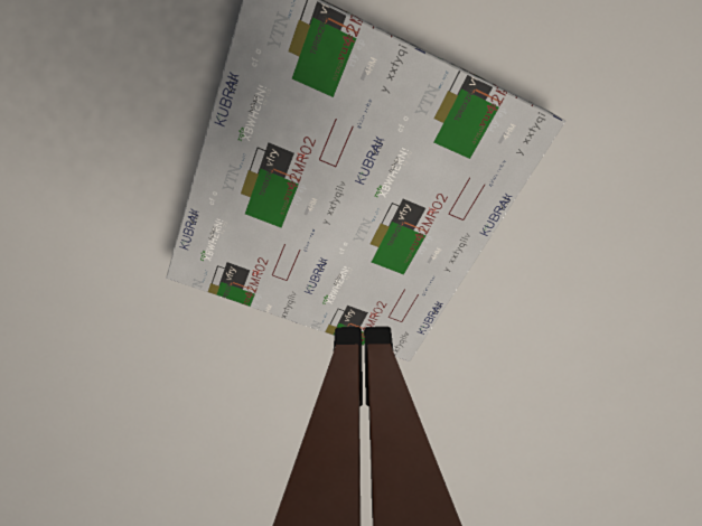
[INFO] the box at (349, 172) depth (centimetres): 26.3
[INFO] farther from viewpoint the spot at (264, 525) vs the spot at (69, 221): spot at (264, 525)
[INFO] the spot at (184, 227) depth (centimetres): 28.0
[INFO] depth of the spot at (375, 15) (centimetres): 24.8
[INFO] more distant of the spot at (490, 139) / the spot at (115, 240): spot at (115, 240)
